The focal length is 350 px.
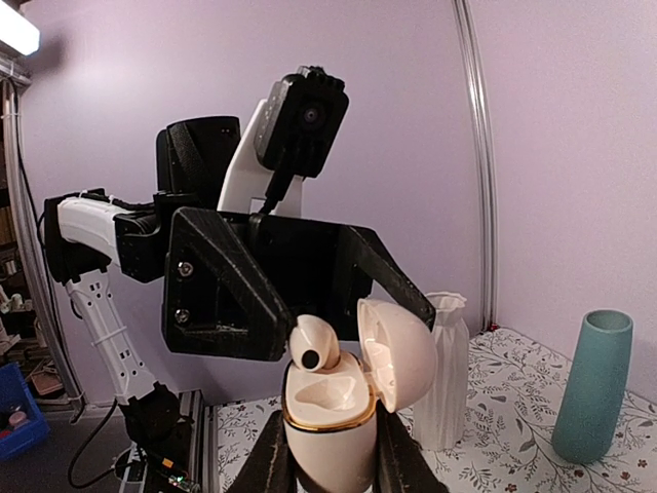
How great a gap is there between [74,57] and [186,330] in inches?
28.00

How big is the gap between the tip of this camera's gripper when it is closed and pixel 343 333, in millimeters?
98

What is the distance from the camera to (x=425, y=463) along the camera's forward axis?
0.064 meters

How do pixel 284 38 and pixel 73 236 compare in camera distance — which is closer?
pixel 73 236

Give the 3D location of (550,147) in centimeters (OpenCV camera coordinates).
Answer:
(44.1, -19.5, 58.5)

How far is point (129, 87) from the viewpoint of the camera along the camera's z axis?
55.1 centimetres

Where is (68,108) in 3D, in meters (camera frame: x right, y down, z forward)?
(-0.514, -0.269, 0.520)

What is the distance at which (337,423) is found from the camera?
67 mm

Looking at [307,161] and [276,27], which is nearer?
[307,161]

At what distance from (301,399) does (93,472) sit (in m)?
0.626

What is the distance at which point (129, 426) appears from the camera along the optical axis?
0.415 m

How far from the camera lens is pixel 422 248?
30.57 inches

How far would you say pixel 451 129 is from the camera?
0.751m

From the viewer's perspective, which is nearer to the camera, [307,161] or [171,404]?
[307,161]

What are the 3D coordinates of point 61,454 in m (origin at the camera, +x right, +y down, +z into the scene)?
(-0.508, 0.396, 0.443)

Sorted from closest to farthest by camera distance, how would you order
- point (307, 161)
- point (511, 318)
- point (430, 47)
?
point (307, 161) < point (430, 47) < point (511, 318)

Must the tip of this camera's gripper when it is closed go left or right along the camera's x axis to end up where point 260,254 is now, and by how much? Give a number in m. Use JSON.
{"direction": "left", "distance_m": 0.036}

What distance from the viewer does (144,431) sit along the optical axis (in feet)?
1.328

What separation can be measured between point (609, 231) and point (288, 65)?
0.682m

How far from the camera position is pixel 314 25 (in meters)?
0.628

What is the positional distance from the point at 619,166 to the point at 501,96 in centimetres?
33.3

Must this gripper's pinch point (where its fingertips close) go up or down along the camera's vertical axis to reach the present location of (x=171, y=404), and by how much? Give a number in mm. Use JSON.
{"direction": "down", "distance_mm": 186}

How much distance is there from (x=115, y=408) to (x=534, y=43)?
1166 millimetres

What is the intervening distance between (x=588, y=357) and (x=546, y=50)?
1.856 feet

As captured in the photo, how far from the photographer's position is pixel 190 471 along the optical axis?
436 mm

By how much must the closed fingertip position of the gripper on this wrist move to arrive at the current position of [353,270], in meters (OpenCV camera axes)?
(0.011, -0.039, 0.094)

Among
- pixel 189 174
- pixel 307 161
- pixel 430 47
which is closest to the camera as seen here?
pixel 307 161
